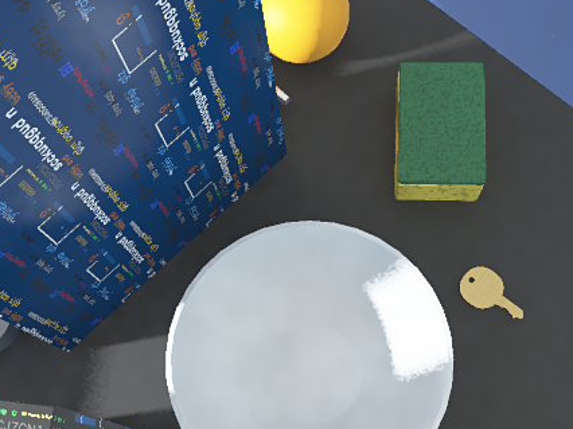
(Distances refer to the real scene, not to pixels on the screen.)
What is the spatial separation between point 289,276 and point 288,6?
0.183 metres

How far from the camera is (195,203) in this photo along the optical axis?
523mm

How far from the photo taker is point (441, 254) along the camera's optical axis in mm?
549

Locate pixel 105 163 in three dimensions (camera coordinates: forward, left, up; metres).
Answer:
(0.403, 0.091, 0.026)

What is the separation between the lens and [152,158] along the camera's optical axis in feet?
1.430

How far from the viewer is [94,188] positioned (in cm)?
41.3

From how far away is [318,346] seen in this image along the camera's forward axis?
530 millimetres

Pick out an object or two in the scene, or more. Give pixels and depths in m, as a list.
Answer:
- bowl (310, 363): 0.526 m

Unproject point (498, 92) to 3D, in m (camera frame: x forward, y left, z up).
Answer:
(0.587, -0.153, 0.088)

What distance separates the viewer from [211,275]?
1.605 feet

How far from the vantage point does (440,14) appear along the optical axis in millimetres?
612

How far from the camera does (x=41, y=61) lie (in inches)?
12.36
